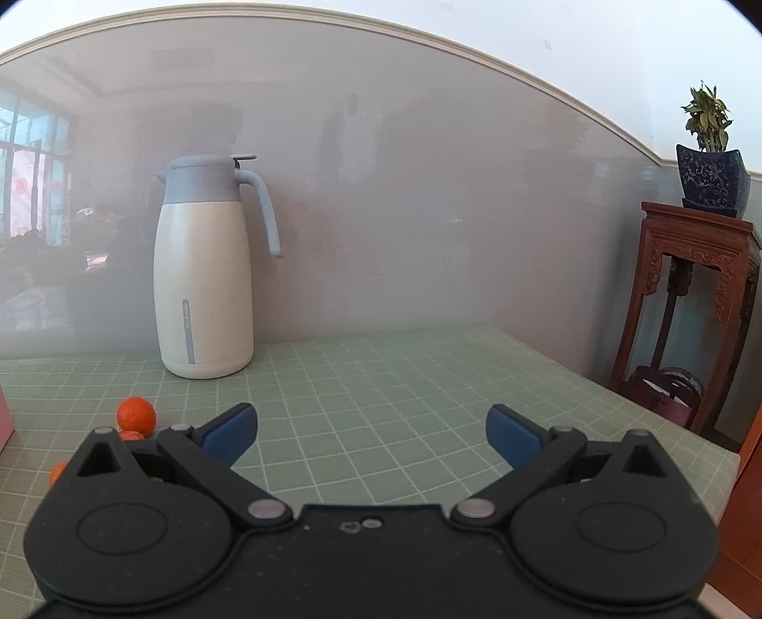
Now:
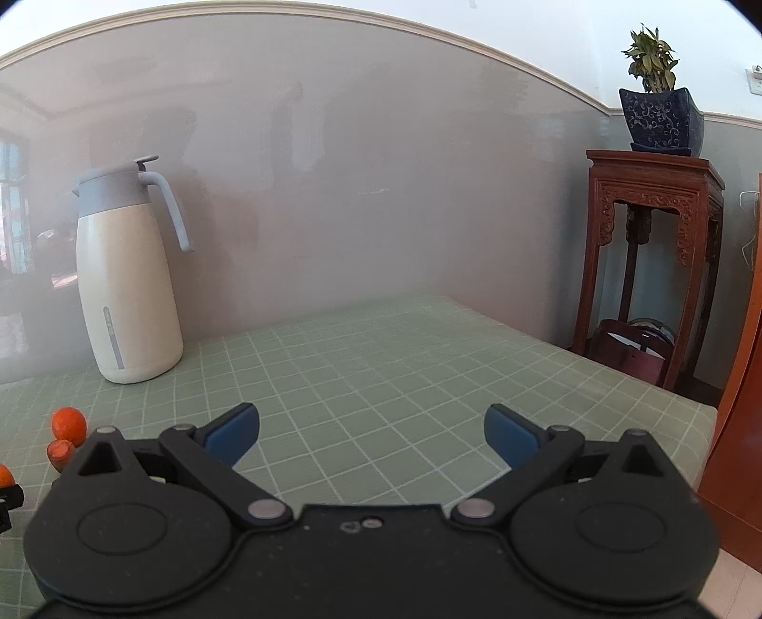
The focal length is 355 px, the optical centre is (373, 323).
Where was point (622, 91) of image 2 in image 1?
[679, 147]
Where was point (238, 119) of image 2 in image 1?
[329, 131]
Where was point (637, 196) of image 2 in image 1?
[684, 251]
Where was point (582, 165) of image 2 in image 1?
[635, 215]
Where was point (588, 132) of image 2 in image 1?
[640, 180]
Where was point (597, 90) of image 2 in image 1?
[652, 140]
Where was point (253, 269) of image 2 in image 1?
[328, 281]
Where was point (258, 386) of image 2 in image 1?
[337, 397]
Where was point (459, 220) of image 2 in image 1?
[521, 257]
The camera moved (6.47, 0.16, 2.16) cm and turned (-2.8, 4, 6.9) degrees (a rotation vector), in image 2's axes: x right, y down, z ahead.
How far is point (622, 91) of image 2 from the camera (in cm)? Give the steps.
In image 1: (679, 147)
Lens distortion: too large to triangulate
Estimated depth ≈ 52.4 cm
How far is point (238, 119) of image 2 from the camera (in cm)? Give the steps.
In image 1: (329, 131)
Lens distortion: too large to triangulate
Estimated depth ≈ 43.3 cm
